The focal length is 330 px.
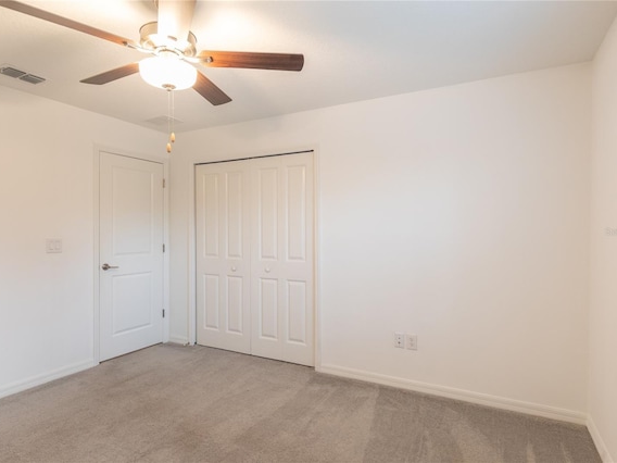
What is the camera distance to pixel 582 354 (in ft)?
7.49

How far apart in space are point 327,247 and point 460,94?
1.61m

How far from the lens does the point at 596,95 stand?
7.05 ft

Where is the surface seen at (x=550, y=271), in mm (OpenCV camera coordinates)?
(1653, 272, 2355)

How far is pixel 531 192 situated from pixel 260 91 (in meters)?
2.15

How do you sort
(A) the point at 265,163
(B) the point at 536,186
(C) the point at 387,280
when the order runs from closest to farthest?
(B) the point at 536,186 → (C) the point at 387,280 → (A) the point at 265,163

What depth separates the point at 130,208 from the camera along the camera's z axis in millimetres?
3446

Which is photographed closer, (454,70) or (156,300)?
(454,70)

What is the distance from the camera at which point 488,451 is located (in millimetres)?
1969

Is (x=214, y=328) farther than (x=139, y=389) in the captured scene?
Yes

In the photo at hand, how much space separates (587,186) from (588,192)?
0.04 m

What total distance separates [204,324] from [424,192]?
8.79ft

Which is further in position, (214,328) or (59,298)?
(214,328)

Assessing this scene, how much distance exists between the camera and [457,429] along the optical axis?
217 centimetres

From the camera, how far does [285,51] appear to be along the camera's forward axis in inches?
81.4

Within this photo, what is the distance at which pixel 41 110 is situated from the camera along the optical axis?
8.92 ft

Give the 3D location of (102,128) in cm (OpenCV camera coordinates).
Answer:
(-201, -100, 318)

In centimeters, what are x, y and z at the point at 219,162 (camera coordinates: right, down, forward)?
(-97, -75, 361)

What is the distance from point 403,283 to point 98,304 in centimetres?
284

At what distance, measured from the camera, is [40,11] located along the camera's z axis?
4.10 feet

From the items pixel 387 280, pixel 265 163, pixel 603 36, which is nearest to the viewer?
pixel 603 36

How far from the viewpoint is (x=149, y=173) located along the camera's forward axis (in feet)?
11.9

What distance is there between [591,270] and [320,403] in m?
2.03
